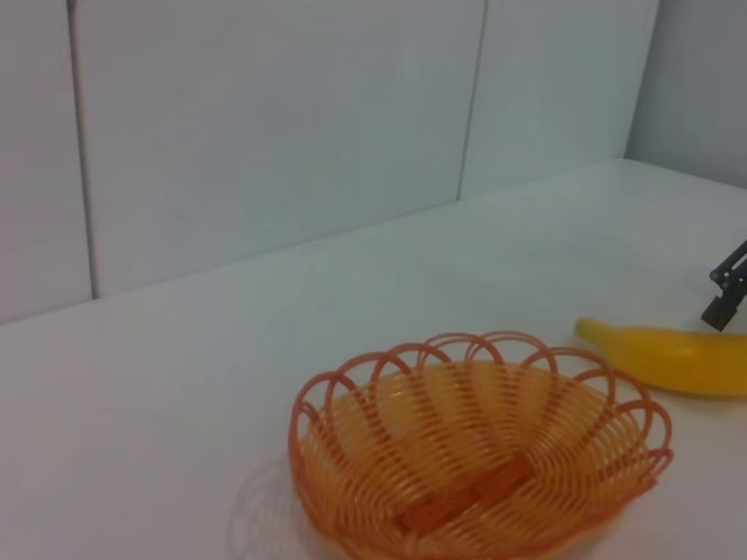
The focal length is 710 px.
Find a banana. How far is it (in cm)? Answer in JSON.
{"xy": [677, 358], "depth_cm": 40.8}
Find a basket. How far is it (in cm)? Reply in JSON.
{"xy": [480, 461], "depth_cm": 32.5}
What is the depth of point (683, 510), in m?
0.324
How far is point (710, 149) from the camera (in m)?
0.875
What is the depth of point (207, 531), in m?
0.292
